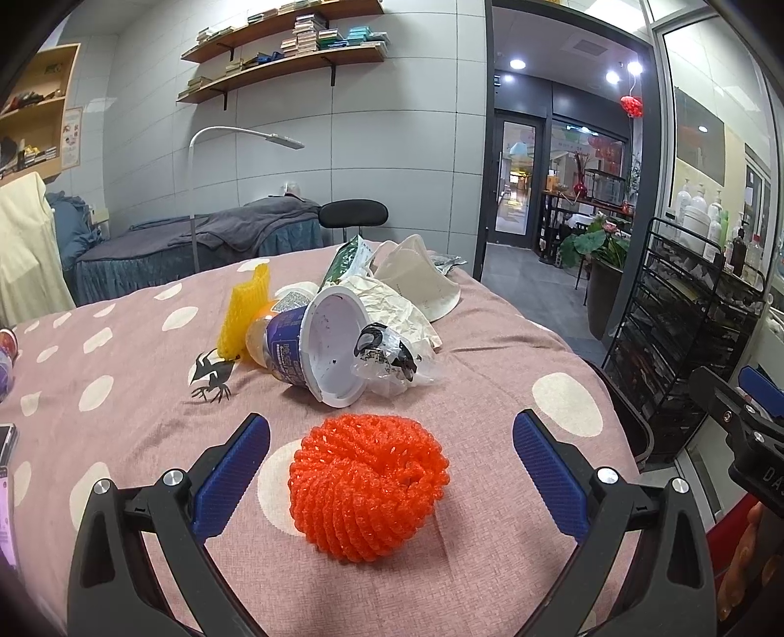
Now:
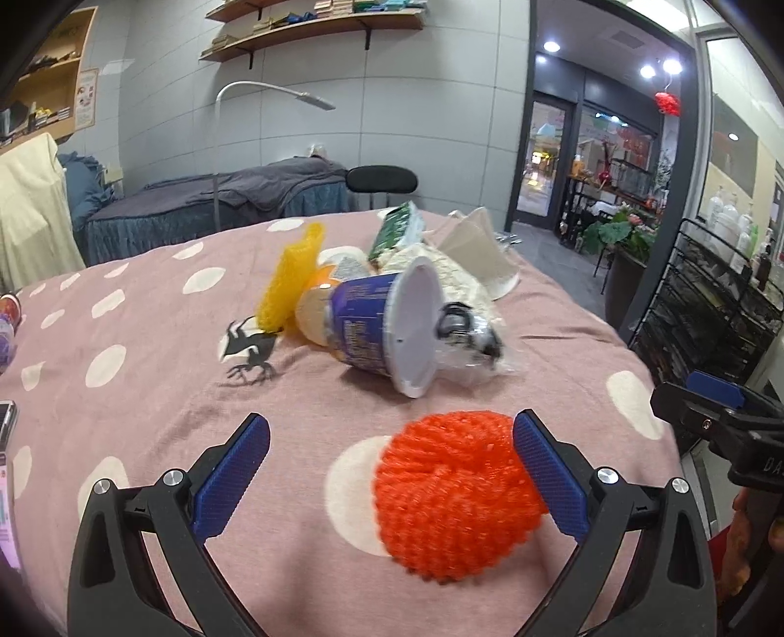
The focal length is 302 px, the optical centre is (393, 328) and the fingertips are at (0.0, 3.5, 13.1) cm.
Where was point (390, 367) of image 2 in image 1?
[309, 380]
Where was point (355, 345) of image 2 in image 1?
[284, 364]
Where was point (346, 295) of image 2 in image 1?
[277, 324]
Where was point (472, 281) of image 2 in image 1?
[407, 303]
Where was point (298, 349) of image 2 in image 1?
[250, 373]
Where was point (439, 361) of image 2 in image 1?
[357, 375]
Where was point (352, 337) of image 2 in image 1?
[281, 358]
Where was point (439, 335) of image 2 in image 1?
[356, 352]
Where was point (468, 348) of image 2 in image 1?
[380, 361]
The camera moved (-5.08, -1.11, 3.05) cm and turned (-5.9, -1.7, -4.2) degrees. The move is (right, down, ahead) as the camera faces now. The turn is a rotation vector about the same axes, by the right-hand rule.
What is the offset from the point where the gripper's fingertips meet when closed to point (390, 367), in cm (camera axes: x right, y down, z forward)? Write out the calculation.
Same point in image 1: (309, 380)
Lens distortion: small
Corrected for the turn = (309, 380) rotated by (5.9, 1.7, 4.2) degrees = (317, 342)
Disparity in x = 317 - 390 = -73 px
Pixels from centre = 317 - 393 = -76 px
Depth = (focal length * move right - pixels from centre * move ahead) / disparity = (302 * (-5.08) - (-76) * 3.05) / (-73) = (-1534.16 - (-231.8)) / (-73) = -1302.36 / (-73) = 17.8 cm
Right of the camera = (x - centre x) * depth / focal length = (390 - 393) * 17.8 / 302 = -0.2 cm
Down from the camera = (y - centre y) * depth / focal length = (367 - 328) * 17.8 / 302 = 2.3 cm
Offset = (right, down, depth) - fingertips = (-0.2, 2.3, 17.8) - (0.0, 3.5, 13.1) = (-0.2, -1.2, 4.7) cm
Would closing now pinch that exact spot? no
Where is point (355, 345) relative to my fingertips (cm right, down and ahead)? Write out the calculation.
Same point in image 1: (284, 364)
Lens distortion: too large to triangulate
Depth ~ 18.2 cm
Right of the camera = (x - centre x) * depth / focal length = (355 - 393) * 18.2 / 302 = -2.3 cm
Down from the camera = (y - centre y) * depth / focal length = (345 - 328) * 18.2 / 302 = 1.0 cm
Offset = (right, down, depth) - fingertips = (-2.3, 1.0, 18.2) - (0.0, 3.5, 13.1) = (-2.3, -2.5, 5.1) cm
Would closing now pinch that exact spot? no
